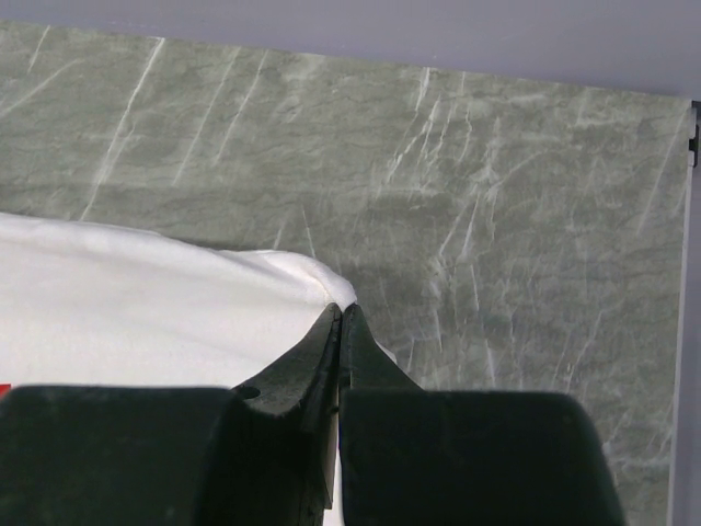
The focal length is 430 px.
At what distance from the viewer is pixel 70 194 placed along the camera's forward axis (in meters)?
0.25

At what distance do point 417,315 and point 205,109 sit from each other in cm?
17.5

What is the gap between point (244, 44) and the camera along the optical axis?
259mm

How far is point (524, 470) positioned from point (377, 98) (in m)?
0.26

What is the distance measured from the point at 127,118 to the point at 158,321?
122 mm

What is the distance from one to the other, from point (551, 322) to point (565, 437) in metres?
0.24

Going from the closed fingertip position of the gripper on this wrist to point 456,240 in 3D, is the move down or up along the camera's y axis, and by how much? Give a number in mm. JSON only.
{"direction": "up", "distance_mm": 30}

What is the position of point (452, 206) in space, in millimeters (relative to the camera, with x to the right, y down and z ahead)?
(56, -32, 255)

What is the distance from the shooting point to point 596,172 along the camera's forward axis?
0.849 feet

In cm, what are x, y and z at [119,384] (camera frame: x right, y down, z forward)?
(-13.8, 7.1, 24.6)

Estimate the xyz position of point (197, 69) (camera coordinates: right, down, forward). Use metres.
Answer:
(-0.097, -0.115, 0.257)

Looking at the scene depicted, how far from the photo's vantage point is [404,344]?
0.818 ft

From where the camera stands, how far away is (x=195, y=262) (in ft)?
0.81

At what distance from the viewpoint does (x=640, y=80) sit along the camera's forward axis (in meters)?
0.26

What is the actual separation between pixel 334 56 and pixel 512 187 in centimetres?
13.3

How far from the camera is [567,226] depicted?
10.09 inches

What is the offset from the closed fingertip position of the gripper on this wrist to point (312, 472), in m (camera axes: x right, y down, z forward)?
(-0.002, 0.014, -0.083)

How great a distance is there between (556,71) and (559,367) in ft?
0.58

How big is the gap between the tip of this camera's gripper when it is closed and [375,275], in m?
0.10

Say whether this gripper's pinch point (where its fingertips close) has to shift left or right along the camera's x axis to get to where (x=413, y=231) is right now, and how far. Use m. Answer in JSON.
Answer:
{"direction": "right", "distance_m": 0.037}

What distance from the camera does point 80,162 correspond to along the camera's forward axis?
0.827ft

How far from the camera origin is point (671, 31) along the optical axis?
0.858 ft
